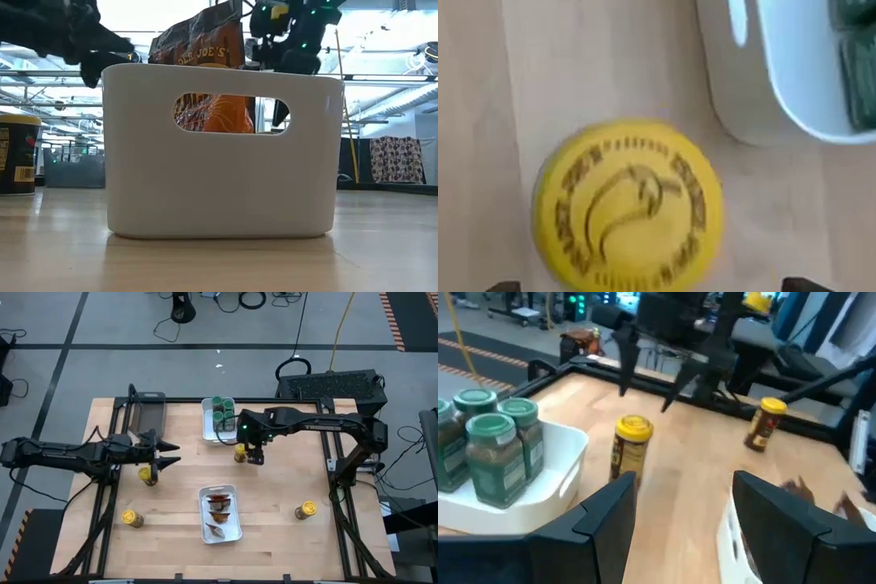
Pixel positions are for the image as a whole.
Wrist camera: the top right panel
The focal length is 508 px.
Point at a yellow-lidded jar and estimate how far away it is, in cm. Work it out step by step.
Location: (629, 214)
Opposite edges: (532, 212), (721, 212)
Size in the image = 721 - 532 = 189 px
True size ≈ 4.7 cm
Depth = focal length × true size / size in the image = 508 × 4.7 / 189 = 12.6 cm
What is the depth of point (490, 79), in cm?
22.7
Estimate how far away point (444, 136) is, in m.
0.226
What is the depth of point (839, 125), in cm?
23.4
